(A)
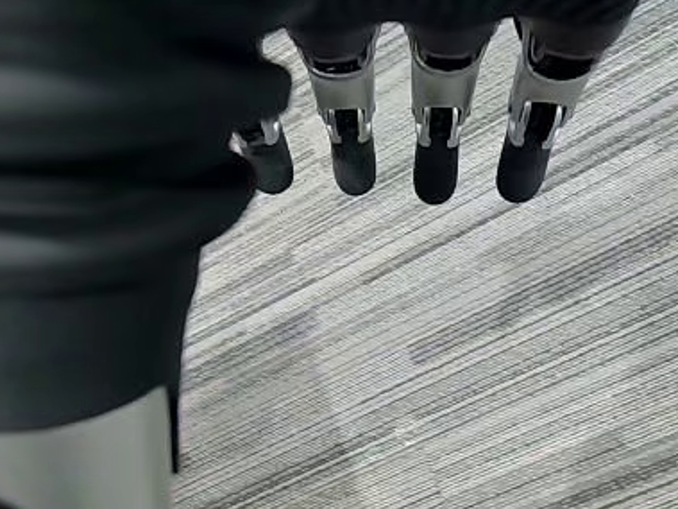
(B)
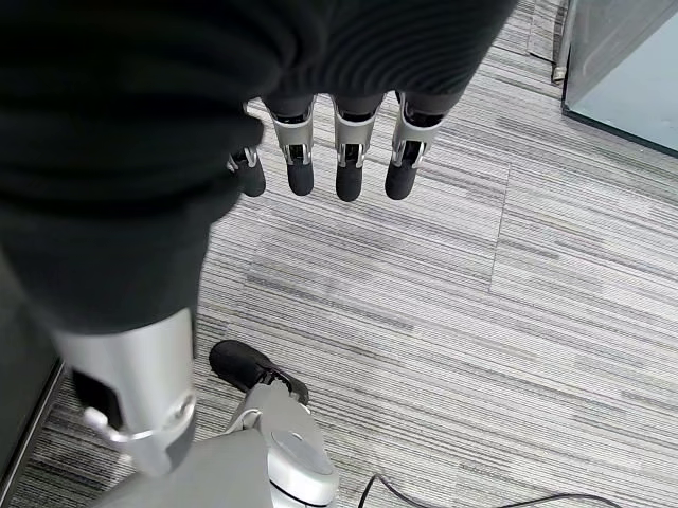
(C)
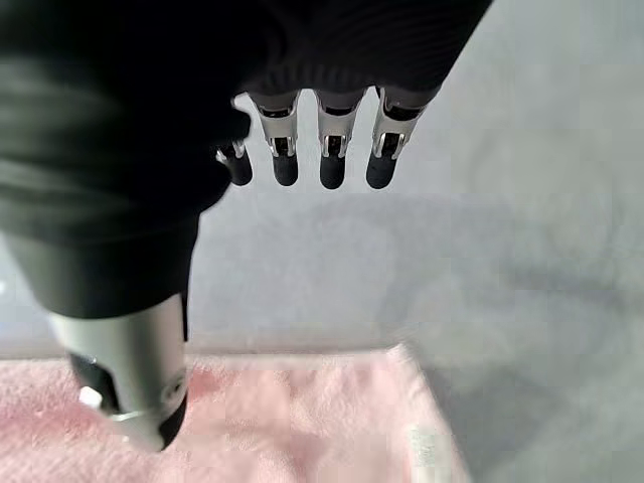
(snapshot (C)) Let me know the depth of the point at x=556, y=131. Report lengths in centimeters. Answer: ~32.5 cm
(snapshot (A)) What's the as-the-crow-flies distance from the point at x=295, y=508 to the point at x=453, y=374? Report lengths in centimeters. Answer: ~25.2 cm
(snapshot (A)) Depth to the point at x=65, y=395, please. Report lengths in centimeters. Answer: ~6.6 cm
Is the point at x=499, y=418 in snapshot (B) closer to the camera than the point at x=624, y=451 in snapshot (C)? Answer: no
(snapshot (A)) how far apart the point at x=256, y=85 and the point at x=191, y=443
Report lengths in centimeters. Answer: ~76.4 cm
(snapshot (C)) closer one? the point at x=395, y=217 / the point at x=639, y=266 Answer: the point at x=395, y=217
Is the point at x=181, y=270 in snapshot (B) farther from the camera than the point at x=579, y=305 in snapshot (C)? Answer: no
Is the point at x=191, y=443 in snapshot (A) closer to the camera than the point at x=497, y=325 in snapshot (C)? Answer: no
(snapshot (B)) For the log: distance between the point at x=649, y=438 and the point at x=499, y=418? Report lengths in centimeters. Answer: ~29.4 cm
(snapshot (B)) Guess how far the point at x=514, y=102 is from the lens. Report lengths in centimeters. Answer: ~77.5 cm
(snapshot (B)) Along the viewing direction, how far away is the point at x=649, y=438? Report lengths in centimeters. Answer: ~60.6 cm
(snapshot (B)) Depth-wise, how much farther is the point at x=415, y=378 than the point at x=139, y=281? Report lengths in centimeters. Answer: ~54.2 cm
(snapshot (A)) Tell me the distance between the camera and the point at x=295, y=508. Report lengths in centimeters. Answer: ~66.0 cm
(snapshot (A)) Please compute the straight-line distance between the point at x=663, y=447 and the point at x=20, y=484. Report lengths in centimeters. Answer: ~58.8 cm
